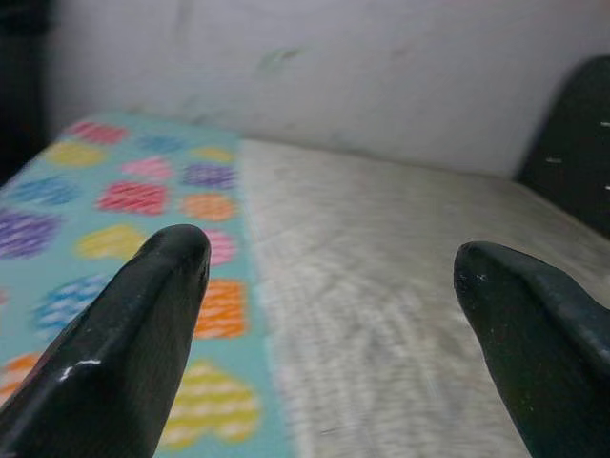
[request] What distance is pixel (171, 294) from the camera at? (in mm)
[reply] About 75 millimeters from the camera.
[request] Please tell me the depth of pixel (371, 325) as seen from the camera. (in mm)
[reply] The camera is 667 millimeters from pixel (371, 325).
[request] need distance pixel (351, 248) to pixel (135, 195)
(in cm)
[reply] About 49 centimeters apart.
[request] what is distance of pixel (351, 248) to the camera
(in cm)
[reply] 88 centimeters.
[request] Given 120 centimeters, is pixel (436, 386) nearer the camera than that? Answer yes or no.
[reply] yes
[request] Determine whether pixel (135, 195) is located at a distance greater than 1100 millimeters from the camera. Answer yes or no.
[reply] no
